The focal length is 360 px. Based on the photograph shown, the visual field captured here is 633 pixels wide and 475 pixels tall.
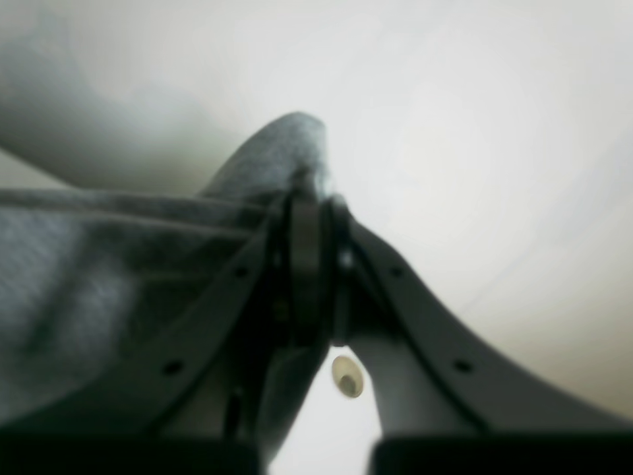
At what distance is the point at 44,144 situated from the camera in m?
0.56

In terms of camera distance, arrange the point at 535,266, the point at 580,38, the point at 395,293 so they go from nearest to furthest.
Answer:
the point at 395,293 → the point at 580,38 → the point at 535,266

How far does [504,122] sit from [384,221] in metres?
0.22

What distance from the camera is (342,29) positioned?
434 millimetres

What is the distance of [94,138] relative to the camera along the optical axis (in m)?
0.55

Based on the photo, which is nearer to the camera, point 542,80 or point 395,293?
point 395,293

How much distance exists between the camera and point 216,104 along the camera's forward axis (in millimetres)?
503

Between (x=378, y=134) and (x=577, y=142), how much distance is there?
0.885 feet

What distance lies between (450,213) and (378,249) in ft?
1.70

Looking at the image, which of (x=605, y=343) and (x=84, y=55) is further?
(x=605, y=343)

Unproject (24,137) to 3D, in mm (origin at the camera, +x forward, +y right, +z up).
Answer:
(555, -447, 153)

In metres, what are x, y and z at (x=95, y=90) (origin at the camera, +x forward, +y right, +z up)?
(0.509, -0.310, 0.207)

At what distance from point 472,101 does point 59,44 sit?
550 mm

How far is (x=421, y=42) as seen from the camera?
43.4 cm

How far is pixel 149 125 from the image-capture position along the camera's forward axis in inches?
20.94

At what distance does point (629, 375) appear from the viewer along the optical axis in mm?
778

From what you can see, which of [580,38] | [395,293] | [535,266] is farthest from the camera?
[535,266]

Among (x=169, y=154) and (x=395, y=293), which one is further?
(x=169, y=154)

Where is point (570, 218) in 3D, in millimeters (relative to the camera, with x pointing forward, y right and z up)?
(560, 399, 29)

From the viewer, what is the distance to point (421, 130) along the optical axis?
1.626ft

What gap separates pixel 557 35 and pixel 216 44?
1.346ft

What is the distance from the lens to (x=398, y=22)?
16.71 inches

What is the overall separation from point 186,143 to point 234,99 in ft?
0.35
